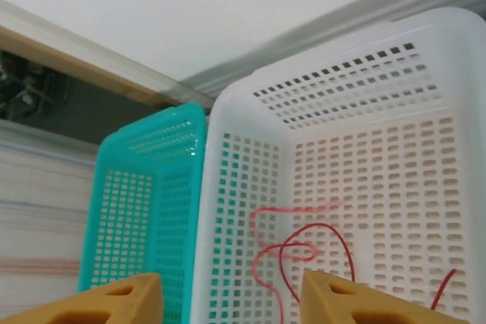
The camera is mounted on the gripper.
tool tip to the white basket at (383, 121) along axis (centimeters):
27.9
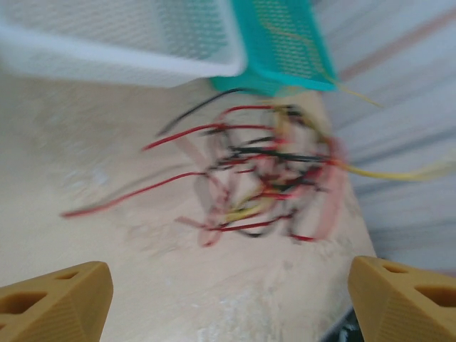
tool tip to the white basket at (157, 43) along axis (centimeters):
35.5
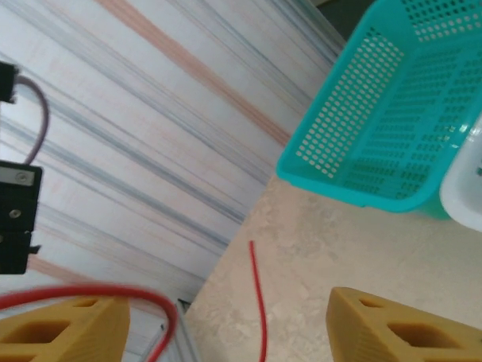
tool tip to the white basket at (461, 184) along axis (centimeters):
17.0
